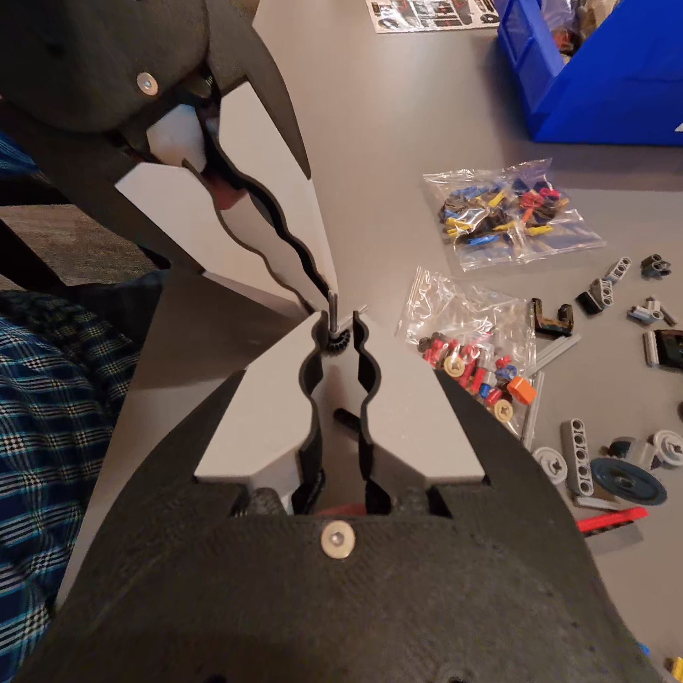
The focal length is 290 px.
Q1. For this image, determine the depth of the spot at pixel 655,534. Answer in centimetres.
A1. It's 15.0 cm away.

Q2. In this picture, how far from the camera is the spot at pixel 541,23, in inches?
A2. It's 9.5 in away.

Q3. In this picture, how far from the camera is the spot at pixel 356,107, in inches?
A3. Somewhere near 10.9 in.

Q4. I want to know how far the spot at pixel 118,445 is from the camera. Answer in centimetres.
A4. Looks like 16.1 cm.

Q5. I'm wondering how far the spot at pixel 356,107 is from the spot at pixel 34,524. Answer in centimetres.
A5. My estimate is 37.9 cm.

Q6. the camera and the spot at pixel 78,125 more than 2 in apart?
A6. yes

